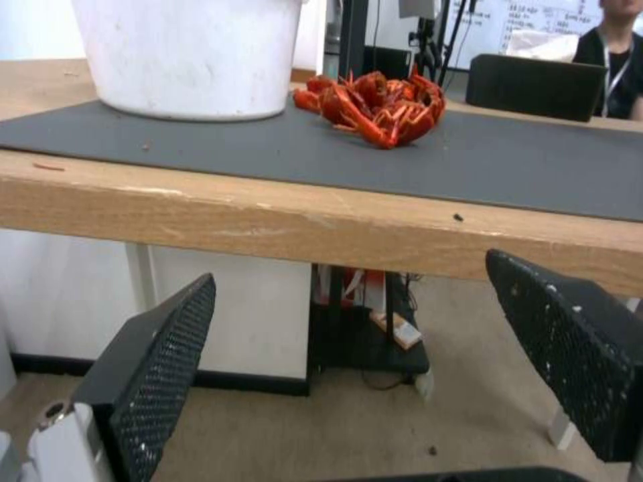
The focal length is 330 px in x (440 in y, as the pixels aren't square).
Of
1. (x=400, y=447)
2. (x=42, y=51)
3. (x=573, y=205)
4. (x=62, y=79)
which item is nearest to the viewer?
(x=573, y=205)

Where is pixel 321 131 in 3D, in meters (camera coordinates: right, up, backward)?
(-0.001, 0.079, -0.295)

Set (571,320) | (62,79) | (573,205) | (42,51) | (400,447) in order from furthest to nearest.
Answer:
(400,447) → (42,51) → (62,79) → (573,205) → (571,320)

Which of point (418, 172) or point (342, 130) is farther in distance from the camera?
point (342, 130)

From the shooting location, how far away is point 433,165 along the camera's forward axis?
0.242m

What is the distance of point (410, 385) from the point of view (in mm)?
1172

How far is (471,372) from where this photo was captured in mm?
1249

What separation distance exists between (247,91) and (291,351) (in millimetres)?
841

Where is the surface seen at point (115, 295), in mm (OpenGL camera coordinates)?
(-655, -115, -1015)

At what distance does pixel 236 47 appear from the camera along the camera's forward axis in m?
0.264

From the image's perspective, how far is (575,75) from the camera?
2.046 feet

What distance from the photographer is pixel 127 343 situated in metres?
0.081

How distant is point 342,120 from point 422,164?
0.305 ft

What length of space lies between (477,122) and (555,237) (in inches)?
13.97

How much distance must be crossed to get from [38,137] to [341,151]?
7.80 inches

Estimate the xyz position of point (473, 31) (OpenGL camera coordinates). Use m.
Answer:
(1.151, 1.236, -2.452)

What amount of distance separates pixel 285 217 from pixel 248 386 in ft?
3.335

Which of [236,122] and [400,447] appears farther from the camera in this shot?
[400,447]

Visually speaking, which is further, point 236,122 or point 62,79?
point 62,79

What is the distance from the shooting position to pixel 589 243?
0.158m

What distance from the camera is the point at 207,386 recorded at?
108.0 centimetres

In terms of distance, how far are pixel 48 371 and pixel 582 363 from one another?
4.837ft

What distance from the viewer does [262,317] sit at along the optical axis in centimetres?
100.6
